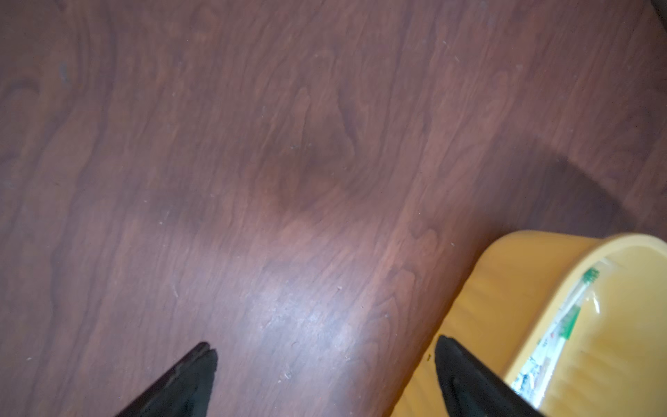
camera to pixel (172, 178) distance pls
5.3 inches.
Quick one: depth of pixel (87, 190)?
5.1 inches.
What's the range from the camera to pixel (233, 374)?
6.3 inches.
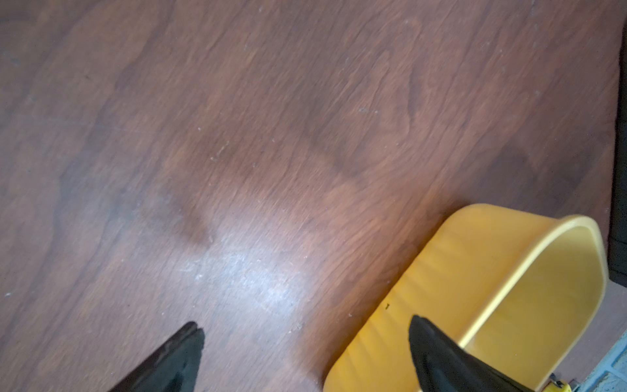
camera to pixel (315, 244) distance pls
5.8 inches.
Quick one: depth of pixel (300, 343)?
6.7 inches.
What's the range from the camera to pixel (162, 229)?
4.4 inches.
